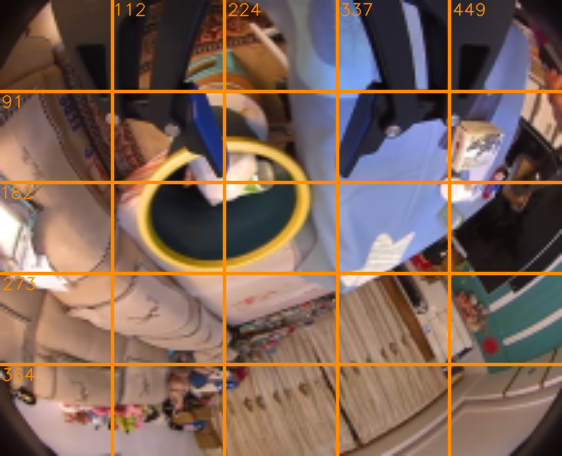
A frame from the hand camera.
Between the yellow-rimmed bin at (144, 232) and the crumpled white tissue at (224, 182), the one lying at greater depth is the crumpled white tissue.
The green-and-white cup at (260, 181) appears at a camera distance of 33.3 cm.
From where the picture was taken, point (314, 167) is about 23.3 cm away.
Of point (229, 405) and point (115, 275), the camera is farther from point (229, 405).
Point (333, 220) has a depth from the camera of 28.9 cm.
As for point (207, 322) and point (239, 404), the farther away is point (239, 404).
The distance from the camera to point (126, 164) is 73.5 cm.
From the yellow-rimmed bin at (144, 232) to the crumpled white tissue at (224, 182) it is 15.6 cm.
